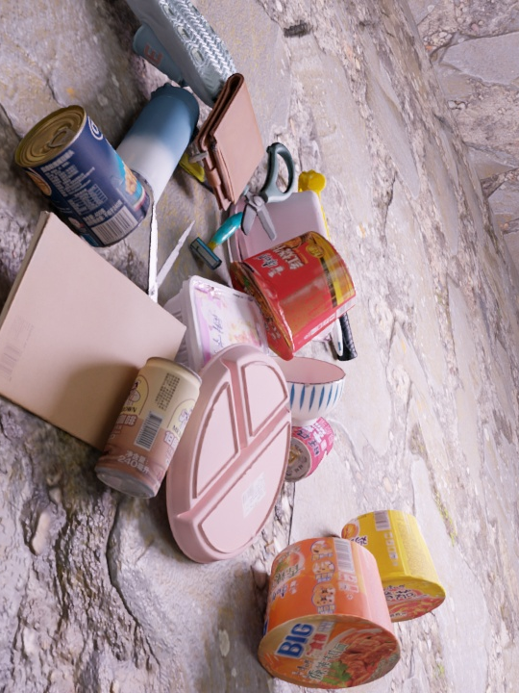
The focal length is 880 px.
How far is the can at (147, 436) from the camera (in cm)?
78.2
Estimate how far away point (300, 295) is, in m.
1.02
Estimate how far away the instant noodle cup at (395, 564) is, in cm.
118.8
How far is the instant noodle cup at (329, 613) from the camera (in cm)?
96.9
